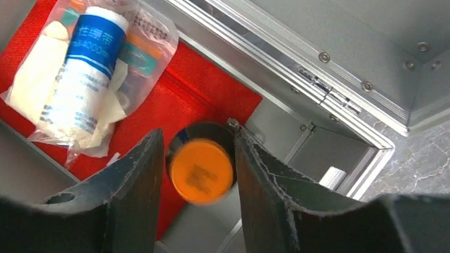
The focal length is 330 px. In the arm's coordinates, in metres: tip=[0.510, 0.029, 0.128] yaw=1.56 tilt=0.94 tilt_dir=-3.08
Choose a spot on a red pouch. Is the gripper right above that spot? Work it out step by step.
Red pouch: pixel (198, 94)
Where the gripper would land: (209, 130)
Gap right in the image ≈ -0.012 m
Gap up in the image ≈ 0.026 m
Image right, in the arm's axes = (cos(yaw), sin(yaw)) = (cos(1.56), sin(1.56)) = (0.011, 1.000)
Image up, in the arm's axes = (-sin(yaw), cos(yaw)) = (-1.000, 0.011)
Move = gap right × image right + gap up × image up = -0.012 × (0.011, 1.000) + 0.026 × (-1.000, 0.011) = (-0.026, -0.012) m
New position = tip + move = (0.510, 0.029) + (-0.026, -0.012) = (0.484, 0.017) m
Length of the move = √((-0.026)² + (-0.012)²) = 0.029 m
Lined up (within 0.02 m)? 0.029 ≥ 0.02, so no
